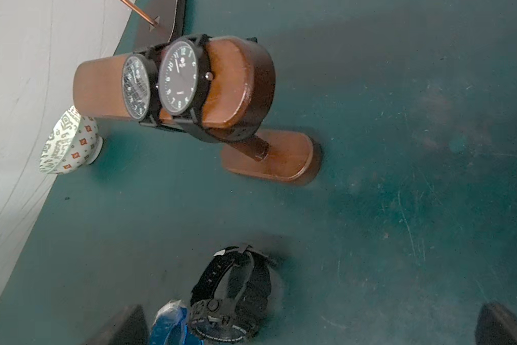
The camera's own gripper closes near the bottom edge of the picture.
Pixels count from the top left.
side shift to align with the black watch at 185,77 (millimeters) = 70 to the left
Vertical direction from the gripper's centerline to the black watch at 185,77 in wrist view = up
tool tip to the black watch at 185,77 along axis (millimeters) = 123
